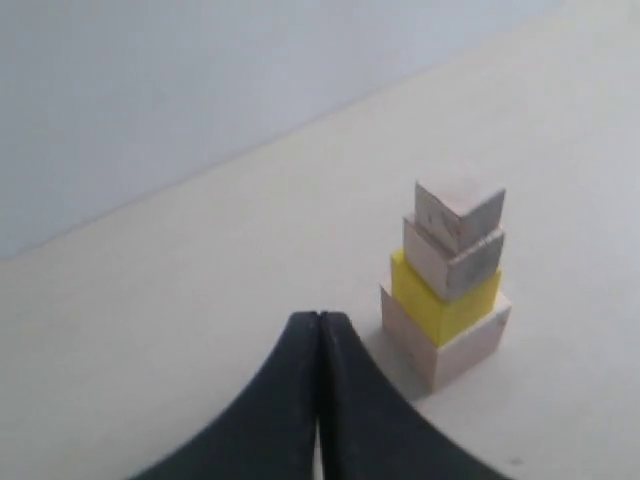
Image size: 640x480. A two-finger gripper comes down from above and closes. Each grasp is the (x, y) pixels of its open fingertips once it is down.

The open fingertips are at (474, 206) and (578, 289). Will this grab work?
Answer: No

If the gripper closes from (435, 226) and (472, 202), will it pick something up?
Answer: No

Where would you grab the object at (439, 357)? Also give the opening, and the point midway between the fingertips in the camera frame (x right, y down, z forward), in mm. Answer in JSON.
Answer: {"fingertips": [[401, 196], [518, 213]], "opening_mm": 78, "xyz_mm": [96, -9, 338]}

